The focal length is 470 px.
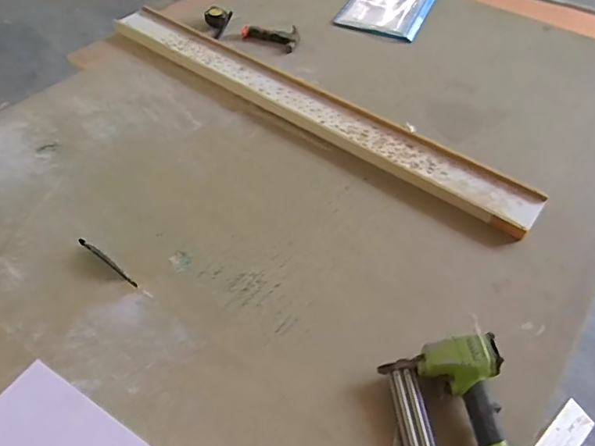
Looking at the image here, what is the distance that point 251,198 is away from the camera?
0.925 meters

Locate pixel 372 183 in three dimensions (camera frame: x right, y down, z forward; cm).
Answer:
(15.1, -7.9, 94.7)

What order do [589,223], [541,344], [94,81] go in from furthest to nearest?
[94,81] > [589,223] > [541,344]

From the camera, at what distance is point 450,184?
2.995 feet

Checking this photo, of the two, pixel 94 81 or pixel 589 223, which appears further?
pixel 94 81

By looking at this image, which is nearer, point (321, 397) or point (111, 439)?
point (111, 439)

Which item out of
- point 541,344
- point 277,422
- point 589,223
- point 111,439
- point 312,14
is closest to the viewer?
point 111,439

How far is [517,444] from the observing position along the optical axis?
25.63 inches

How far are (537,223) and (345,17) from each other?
818 millimetres

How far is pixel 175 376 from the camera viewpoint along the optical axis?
0.699 m

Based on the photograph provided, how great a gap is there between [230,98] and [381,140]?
1.205ft

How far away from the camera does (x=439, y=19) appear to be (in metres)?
1.379

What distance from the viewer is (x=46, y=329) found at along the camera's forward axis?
739 millimetres

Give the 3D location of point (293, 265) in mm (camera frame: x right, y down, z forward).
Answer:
(-6, 74, 826)

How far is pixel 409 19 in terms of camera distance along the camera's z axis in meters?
1.328

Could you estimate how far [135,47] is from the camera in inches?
47.80

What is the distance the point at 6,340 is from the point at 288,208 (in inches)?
19.72

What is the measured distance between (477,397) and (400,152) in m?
0.503

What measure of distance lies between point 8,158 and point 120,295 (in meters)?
0.424

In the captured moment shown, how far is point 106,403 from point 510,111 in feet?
3.224

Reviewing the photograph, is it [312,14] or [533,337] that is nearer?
[533,337]

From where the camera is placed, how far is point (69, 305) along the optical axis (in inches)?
30.20

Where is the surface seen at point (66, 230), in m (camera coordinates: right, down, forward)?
(-0.416, 0.012, 0.865)
